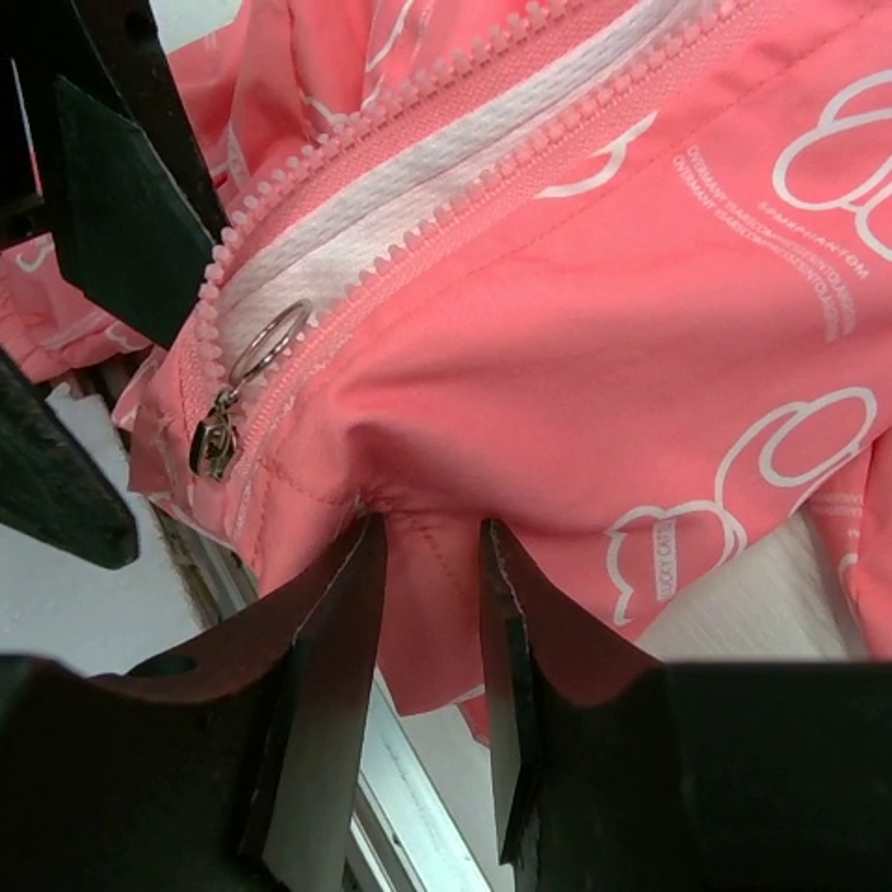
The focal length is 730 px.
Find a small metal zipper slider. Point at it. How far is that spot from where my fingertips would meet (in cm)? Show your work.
Where the fingertips would meet: at (430, 538), depth ≈ 14.9 cm
Small metal zipper slider: at (214, 437), depth ≈ 12.7 cm
Ahead = object depth - fingertip depth = 12.7 - 14.9 = -2.2 cm
Right of the fingertips ≈ -3.7 cm
Down from the fingertips ≈ -2.0 cm
Total distance = √(ahead² + right² + down²) = √((-2.2)² + (-3.7)² + (-2.0)²) = 4.7 cm
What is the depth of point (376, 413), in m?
0.117
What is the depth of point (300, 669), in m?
0.076
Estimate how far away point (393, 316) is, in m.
0.117
